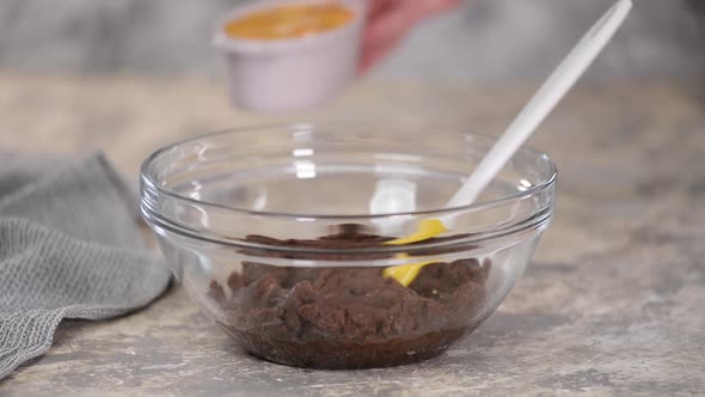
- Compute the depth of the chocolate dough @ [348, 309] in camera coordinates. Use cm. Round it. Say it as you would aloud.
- Eighty-eight centimetres.
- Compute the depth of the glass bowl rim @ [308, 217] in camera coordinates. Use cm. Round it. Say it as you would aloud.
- Eighty-six centimetres.
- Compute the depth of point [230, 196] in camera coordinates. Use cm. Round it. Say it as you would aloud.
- One hundred seven centimetres.
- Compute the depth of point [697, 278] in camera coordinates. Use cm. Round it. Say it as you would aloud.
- One hundred nine centimetres.
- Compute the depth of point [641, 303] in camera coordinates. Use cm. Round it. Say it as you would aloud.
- One hundred four centimetres.
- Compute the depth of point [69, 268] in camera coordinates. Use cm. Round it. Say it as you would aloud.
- One hundred four centimetres.
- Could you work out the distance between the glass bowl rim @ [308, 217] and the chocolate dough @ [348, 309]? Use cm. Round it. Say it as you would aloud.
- Five centimetres.
